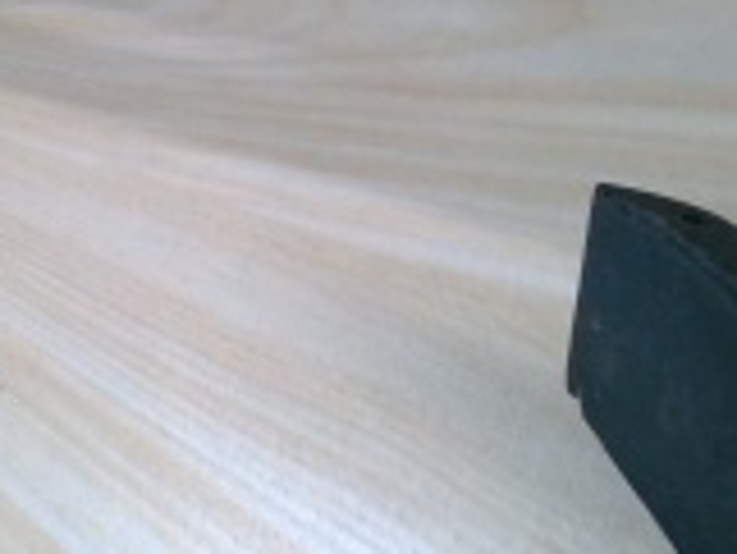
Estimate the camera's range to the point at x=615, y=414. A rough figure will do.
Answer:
10 centimeters.
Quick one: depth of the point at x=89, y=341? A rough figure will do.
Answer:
22 centimeters.
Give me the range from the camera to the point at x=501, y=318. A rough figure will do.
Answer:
17 centimeters.
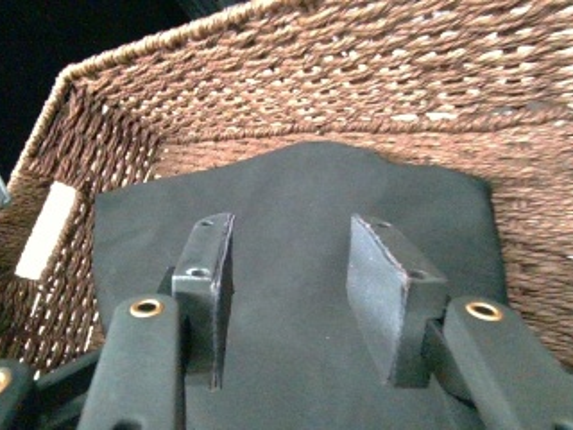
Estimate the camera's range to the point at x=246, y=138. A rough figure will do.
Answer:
34 centimeters.
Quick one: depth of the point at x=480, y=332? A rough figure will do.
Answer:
7 centimeters.
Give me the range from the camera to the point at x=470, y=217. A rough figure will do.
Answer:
17 centimeters.
